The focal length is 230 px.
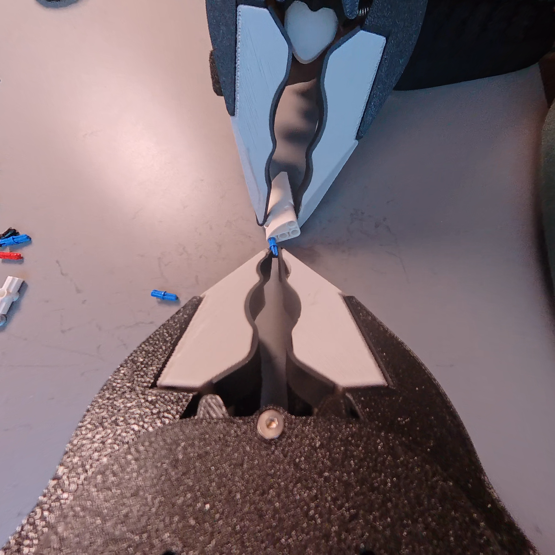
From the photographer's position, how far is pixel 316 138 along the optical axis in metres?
0.129

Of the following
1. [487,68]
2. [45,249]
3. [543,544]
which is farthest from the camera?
[487,68]

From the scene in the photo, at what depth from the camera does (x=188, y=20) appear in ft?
0.764

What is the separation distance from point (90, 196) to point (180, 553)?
0.720 ft

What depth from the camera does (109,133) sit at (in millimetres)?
196

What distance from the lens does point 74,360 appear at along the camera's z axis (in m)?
0.146

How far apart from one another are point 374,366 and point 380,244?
11.7 centimetres

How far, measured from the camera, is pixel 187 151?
190 millimetres

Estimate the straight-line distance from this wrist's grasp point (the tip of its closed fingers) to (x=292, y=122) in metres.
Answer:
0.125

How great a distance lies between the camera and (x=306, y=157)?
141 millimetres

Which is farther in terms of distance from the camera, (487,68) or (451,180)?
(487,68)

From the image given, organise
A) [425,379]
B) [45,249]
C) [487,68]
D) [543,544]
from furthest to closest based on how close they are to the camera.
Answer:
[487,68], [45,249], [543,544], [425,379]

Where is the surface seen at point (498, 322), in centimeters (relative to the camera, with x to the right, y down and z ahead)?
(14.1, 2.9, 14.9)

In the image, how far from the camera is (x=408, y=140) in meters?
0.189

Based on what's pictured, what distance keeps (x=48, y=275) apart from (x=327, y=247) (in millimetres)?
196

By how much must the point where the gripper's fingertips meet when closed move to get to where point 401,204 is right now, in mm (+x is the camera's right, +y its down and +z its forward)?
(92, -40, 21)

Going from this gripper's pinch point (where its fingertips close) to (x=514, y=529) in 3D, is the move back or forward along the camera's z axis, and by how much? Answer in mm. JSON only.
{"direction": "back", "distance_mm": 111}

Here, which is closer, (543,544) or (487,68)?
(543,544)

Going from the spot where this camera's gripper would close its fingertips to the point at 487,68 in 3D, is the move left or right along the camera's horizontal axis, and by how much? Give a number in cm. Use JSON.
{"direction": "right", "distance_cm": 17.9}

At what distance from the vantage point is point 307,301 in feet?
0.312

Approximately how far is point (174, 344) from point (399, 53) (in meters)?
0.159

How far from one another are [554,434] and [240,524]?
0.192 meters

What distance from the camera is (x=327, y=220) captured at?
6.74 inches

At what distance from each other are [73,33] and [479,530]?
0.415 m

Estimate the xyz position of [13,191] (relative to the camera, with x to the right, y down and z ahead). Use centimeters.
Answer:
(-20.5, -6.7, 18.1)

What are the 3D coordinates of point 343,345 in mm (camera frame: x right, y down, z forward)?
(21, 22, 76)

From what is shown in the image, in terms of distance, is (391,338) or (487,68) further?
(487,68)
